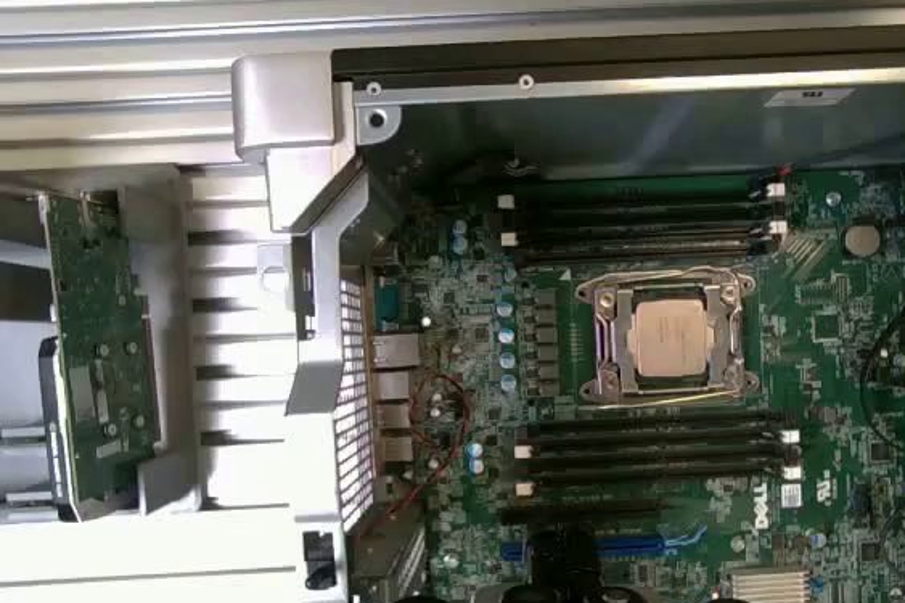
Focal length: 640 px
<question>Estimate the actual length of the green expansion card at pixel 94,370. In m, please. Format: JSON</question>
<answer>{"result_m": 0.158}</answer>
